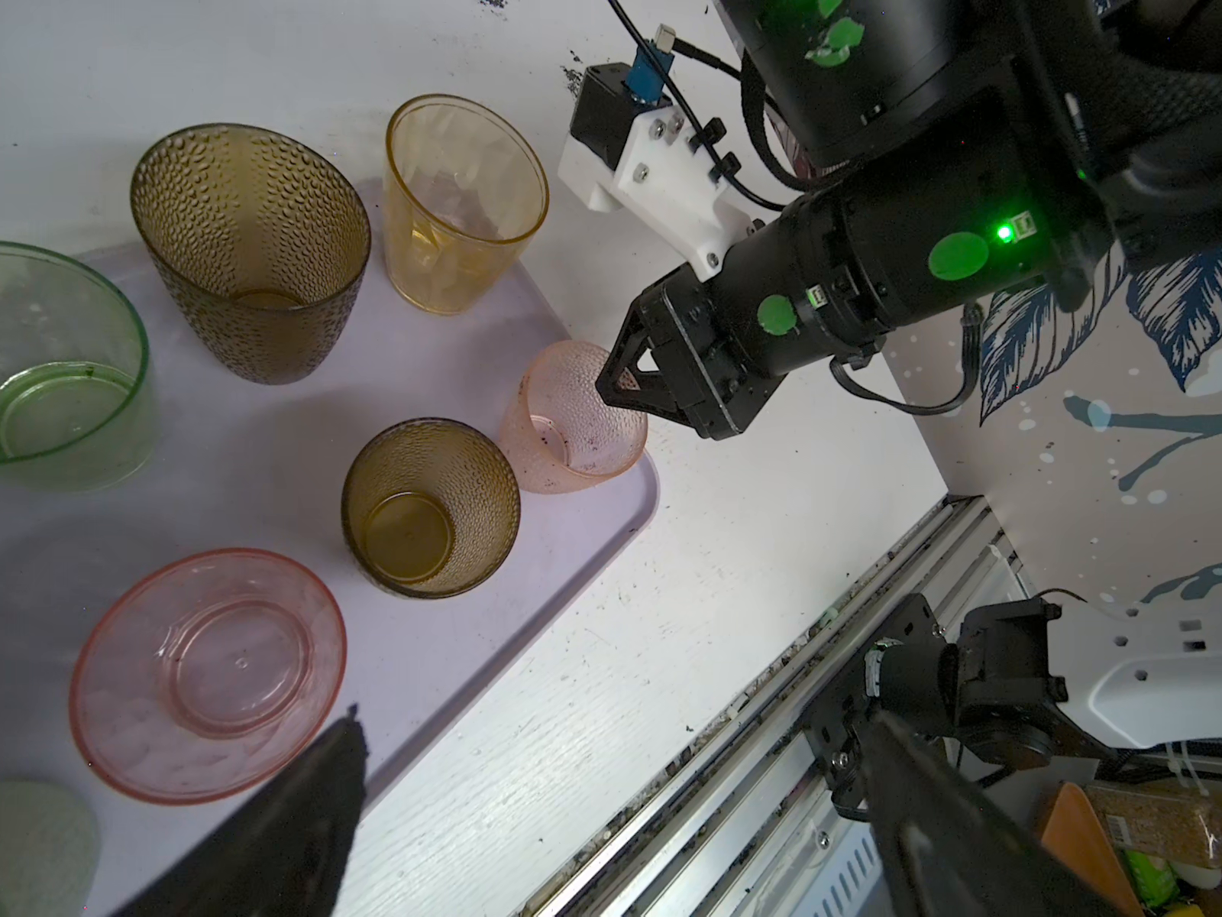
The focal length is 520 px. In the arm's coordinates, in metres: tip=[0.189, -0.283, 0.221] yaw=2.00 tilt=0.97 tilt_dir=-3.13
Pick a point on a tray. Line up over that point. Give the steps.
Tray: pixel (17, 565)
Going straight down, the gripper lands at: (399, 700)
Error right in the picture ≈ -0.153 m
Error up in the picture ≈ 0.050 m
Picture right, in the arm's axes = (cos(yaw), sin(yaw)) = (cos(2.00), sin(2.00)) = (-0.416, 0.909)
Picture up, in the arm's axes = (-sin(yaw), cos(yaw)) = (-0.909, -0.416)
Move = error right · picture right + error up · picture up = -0.153 · (-0.416, 0.909) + 0.050 · (-0.909, -0.416) = (0.018, -0.160) m
Goal = tip + move = (0.189, -0.283) + (0.018, -0.160) = (0.207, -0.443) m
Distance to move = √(0.018² + (-0.160)²) = 0.161 m
Lined up before the move (within 0.02 m)? 0.161 ≥ 0.02, so no
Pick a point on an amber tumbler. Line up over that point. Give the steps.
Amber tumbler: pixel (251, 218)
Going straight down, the gripper lands at: (399, 700)
Error right in the picture ≈ -0.102 m
Error up in the picture ≈ 0.196 m
Picture right, in the arm's axes = (cos(yaw), sin(yaw)) = (cos(2.00), sin(2.00)) = (-0.416, 0.909)
Picture up, in the arm's axes = (-sin(yaw), cos(yaw)) = (-0.909, -0.416)
Move = error right · picture right + error up · picture up = -0.102 · (-0.416, 0.909) + 0.196 · (-0.909, -0.416) = (-0.136, -0.174) m
Goal = tip + move = (0.189, -0.283) + (-0.136, -0.174) = (0.053, -0.457) m
Distance to move = √((-0.136)² + (-0.174)²) = 0.221 m
Lined up before the move (within 0.02 m)? 0.221 ≥ 0.02, so no
